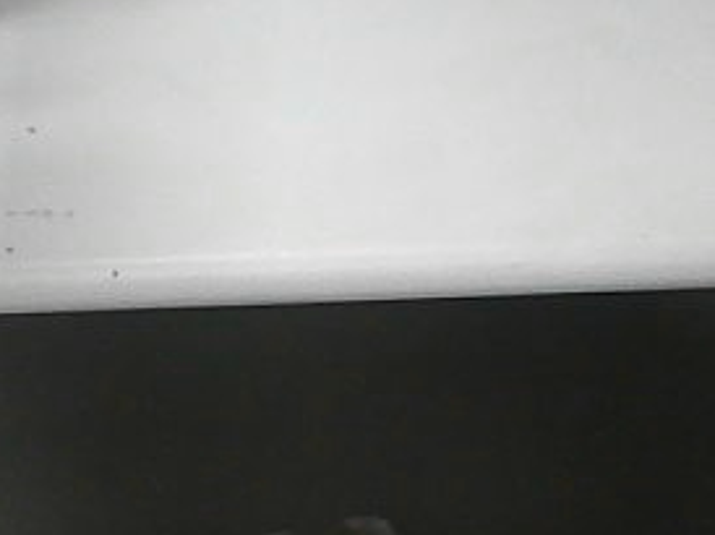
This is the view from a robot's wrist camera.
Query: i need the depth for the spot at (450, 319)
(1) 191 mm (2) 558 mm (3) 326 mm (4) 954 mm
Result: (4)
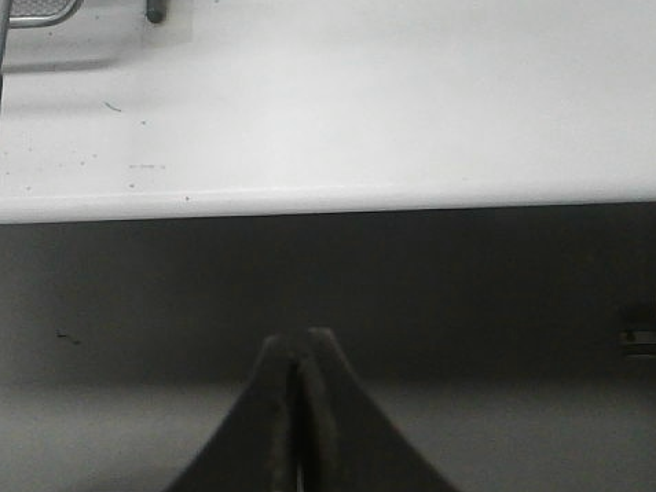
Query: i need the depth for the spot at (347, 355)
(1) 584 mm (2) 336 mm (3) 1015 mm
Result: (3)
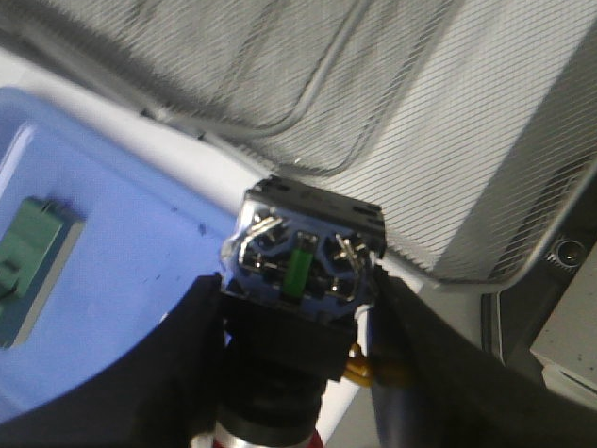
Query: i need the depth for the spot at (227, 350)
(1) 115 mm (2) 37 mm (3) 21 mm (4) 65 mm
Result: (1)
